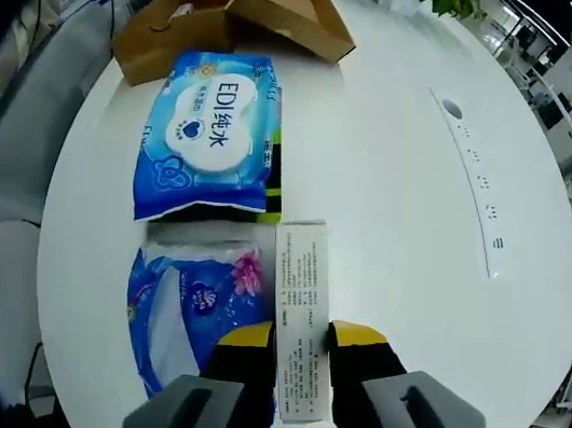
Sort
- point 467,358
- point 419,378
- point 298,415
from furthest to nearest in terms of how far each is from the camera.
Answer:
point 467,358
point 298,415
point 419,378

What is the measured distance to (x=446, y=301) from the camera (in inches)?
6.87

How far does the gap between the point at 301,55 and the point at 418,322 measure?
0.353 m

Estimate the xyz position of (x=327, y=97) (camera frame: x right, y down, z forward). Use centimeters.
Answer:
(4.6, -13.6, 23.7)

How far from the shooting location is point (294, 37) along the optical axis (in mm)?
205

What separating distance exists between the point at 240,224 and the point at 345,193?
9.7 centimetres

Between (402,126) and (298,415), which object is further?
(402,126)

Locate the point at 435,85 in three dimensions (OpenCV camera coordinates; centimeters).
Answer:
(24.5, -22.2, 27.7)

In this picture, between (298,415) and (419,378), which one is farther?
(298,415)

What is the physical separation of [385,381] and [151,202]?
16.6cm

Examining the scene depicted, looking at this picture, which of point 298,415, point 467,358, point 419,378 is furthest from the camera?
point 467,358

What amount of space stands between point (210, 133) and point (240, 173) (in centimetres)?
4.5

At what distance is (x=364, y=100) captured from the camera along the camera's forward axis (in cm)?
24.1

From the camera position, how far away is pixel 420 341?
0.162 m

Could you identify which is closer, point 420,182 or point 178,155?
point 178,155

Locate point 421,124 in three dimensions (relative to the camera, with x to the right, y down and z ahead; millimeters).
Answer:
(172, -118, 239)

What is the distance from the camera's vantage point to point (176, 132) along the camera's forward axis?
0.534 feet

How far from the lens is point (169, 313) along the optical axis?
10.8 centimetres

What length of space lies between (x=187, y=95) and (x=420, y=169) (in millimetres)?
250

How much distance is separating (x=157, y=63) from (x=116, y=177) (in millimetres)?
156

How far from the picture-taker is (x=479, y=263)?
18.8cm

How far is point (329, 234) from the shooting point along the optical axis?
7.39 inches

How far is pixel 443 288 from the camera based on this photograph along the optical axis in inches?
7.02
